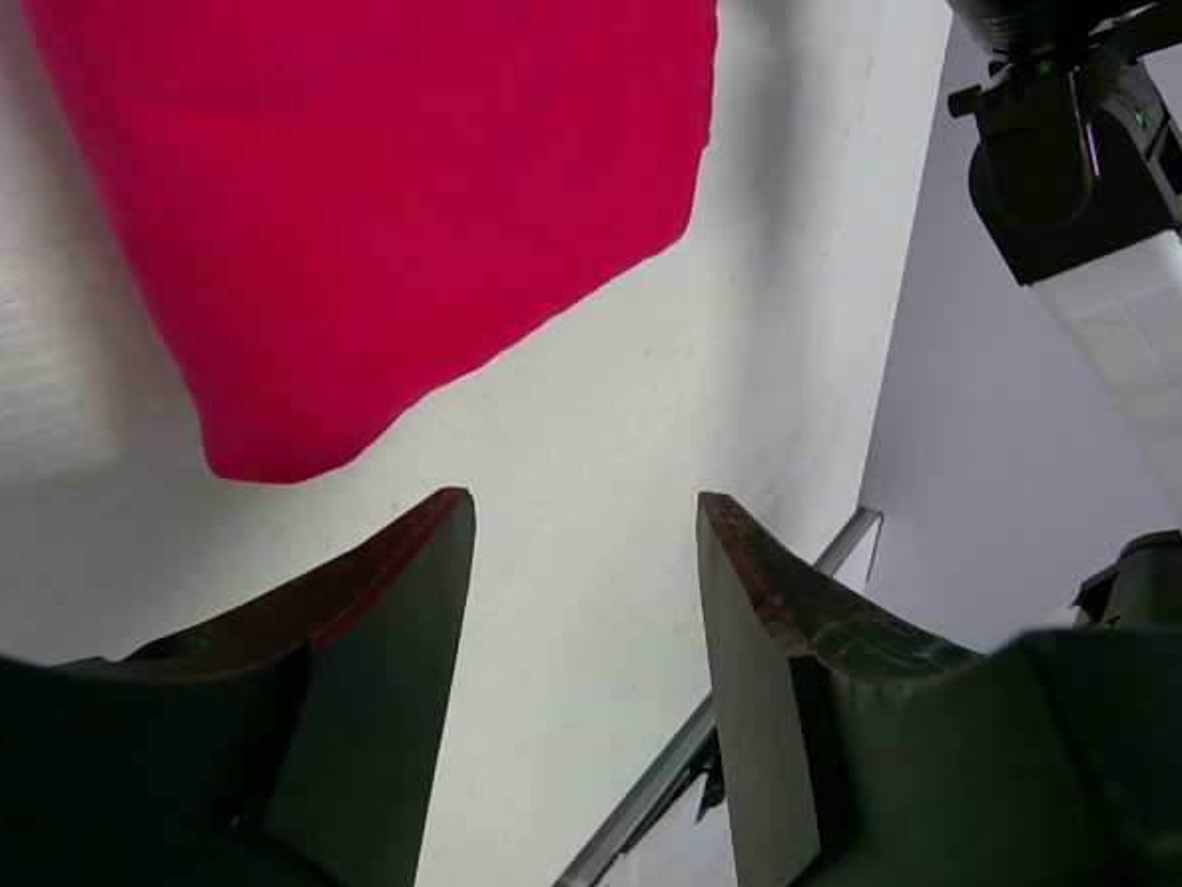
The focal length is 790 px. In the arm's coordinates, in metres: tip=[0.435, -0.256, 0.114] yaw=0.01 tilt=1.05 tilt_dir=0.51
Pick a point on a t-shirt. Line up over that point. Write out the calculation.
T-shirt: pixel (385, 178)
Where the gripper would land: (392, 439)
Gap right in the image ≈ 0.009 m
Gap up in the image ≈ 0.056 m
Image right, in the arm's axes = (cos(yaw), sin(yaw)) = (cos(0.01), sin(0.01)) = (1.000, 0.010)
Image up, in the arm's axes = (-sin(yaw), cos(yaw)) = (-0.010, 1.000)
Move = gap right * image right + gap up * image up = 0.009 * (1.000, 0.010) + 0.056 * (-0.010, 1.000) = (0.008, 0.056) m
Target = tip + move = (0.435, -0.256) + (0.008, 0.056) = (0.443, -0.200) m
Distance to move = sqrt(0.008^2 + 0.056^2) = 0.057 m
Lined up before moving (within 0.02 m)? 0.057 >= 0.02, so no
